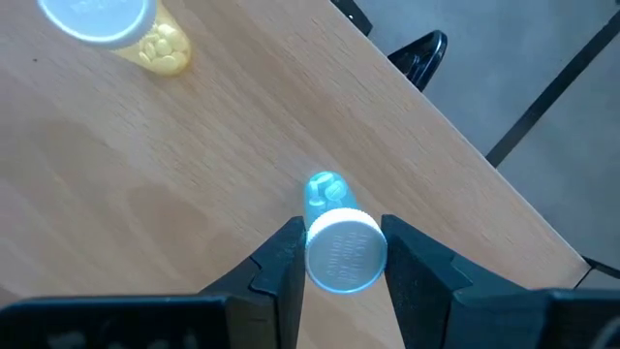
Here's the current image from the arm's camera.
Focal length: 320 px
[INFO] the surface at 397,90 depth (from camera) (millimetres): 166
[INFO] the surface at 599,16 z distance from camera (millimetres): 1282
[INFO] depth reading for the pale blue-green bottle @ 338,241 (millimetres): 93
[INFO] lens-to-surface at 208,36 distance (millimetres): 144
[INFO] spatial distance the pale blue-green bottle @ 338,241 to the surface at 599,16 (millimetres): 1787
